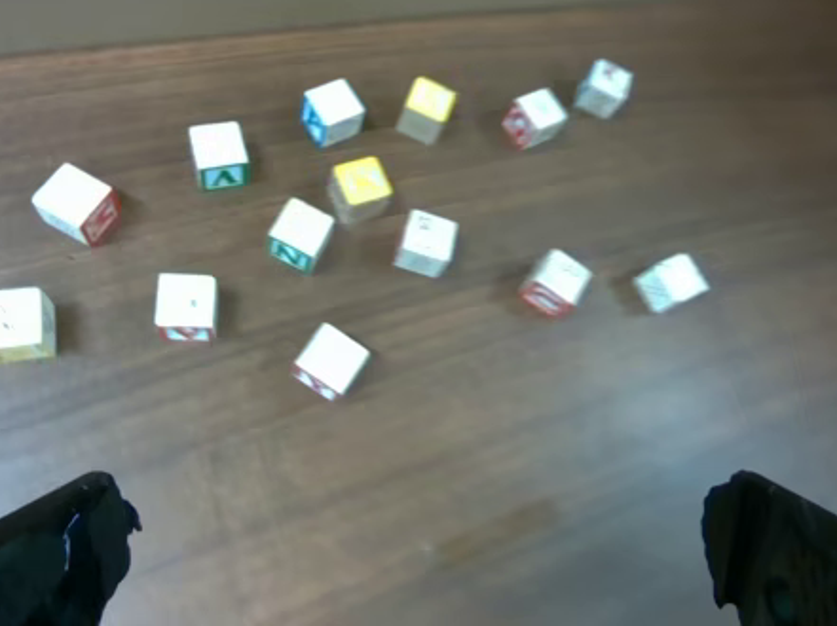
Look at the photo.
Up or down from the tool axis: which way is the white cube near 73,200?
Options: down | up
down
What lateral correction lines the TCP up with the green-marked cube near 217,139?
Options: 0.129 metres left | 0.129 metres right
0.129 metres left
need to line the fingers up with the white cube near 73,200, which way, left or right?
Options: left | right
left
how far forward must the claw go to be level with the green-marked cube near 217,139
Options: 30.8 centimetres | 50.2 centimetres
30.8 centimetres
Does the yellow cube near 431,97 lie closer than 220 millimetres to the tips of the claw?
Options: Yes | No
No
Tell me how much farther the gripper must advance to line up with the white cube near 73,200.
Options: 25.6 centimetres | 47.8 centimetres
25.6 centimetres
